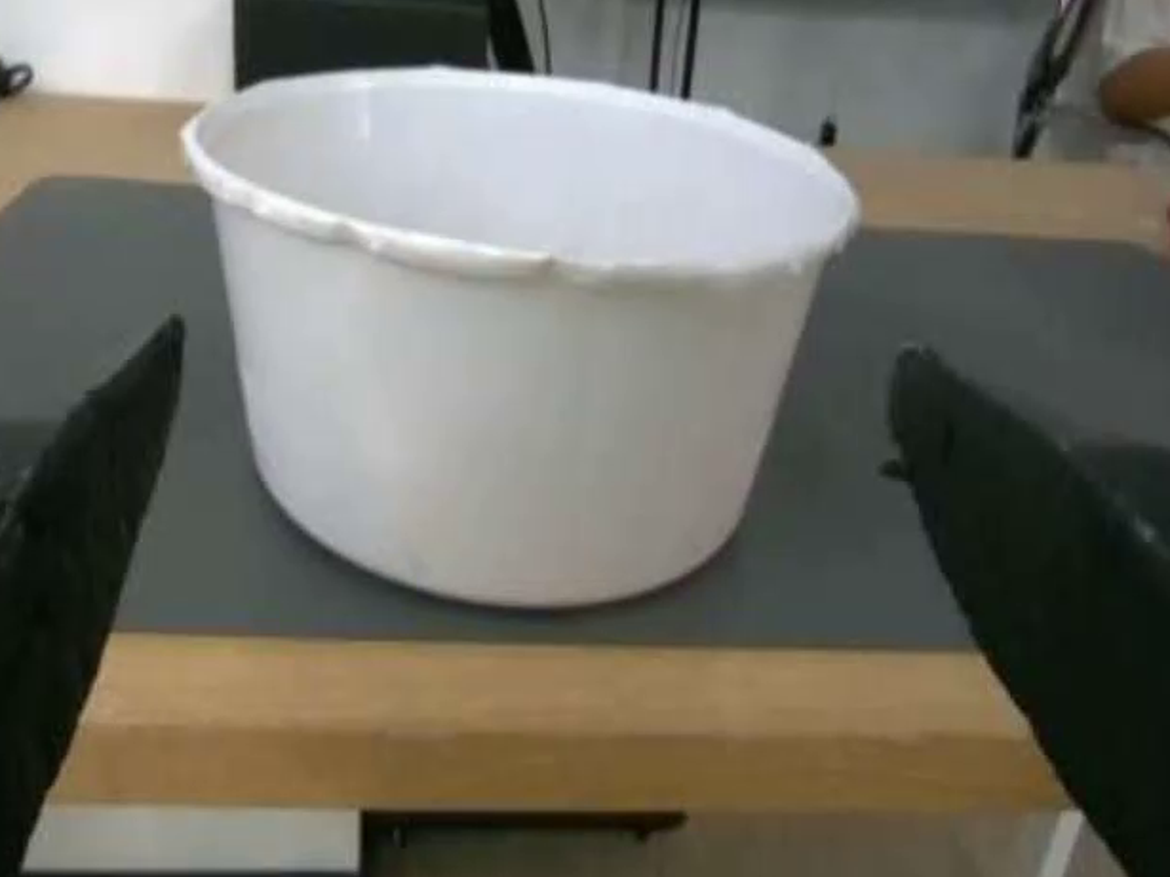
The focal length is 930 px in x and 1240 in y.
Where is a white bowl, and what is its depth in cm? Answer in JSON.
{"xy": [522, 295], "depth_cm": 23.6}
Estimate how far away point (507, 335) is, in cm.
24.2
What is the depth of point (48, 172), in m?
0.633
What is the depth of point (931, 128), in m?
3.166
